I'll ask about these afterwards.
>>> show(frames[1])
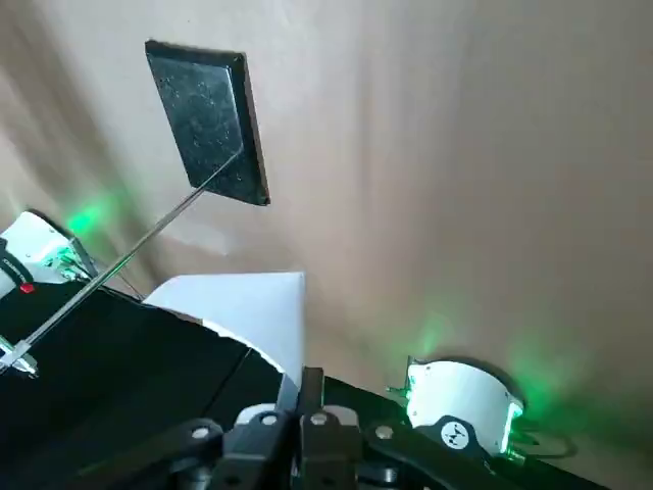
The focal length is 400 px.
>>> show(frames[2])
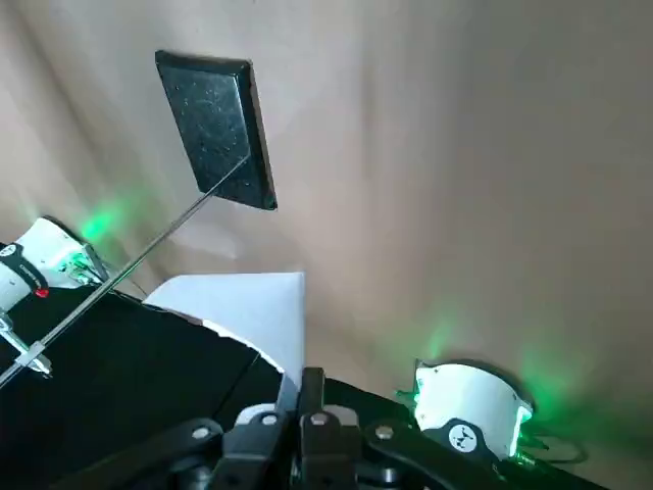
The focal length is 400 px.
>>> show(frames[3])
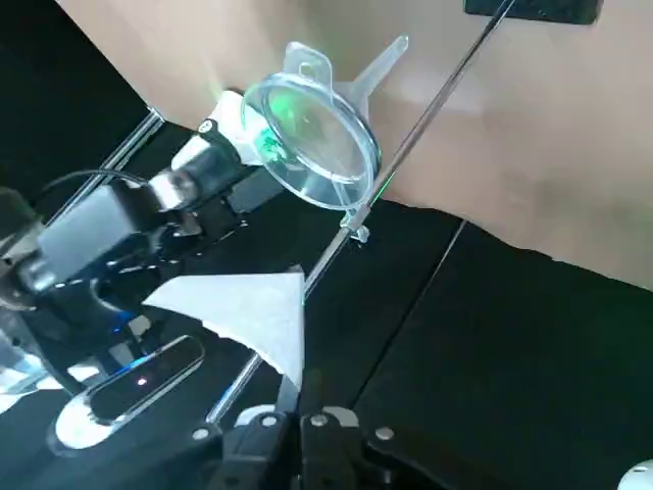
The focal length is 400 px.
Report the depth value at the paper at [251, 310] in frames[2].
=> 15.3 cm
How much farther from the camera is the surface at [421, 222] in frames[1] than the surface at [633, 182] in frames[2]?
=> 13.2 cm
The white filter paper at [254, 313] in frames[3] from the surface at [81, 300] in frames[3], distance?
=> 19.6 cm
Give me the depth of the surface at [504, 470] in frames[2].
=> 72.9 cm
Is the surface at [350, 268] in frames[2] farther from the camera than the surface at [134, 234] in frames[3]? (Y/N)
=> Y
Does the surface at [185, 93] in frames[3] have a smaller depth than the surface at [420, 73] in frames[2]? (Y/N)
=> N
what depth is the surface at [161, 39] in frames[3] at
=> 96.0 cm
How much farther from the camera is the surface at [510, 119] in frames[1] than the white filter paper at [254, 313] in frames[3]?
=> 19.7 cm
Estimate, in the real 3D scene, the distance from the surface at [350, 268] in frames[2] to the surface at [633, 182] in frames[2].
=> 35.9 cm
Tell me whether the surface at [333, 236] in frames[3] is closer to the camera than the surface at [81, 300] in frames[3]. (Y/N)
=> N
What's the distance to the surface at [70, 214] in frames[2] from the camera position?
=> 93.2 cm
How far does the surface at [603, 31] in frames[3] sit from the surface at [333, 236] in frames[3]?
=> 69.2 cm
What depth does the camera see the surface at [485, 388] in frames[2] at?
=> 59.0 cm
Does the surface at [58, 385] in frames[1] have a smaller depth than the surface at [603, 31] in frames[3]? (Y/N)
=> N
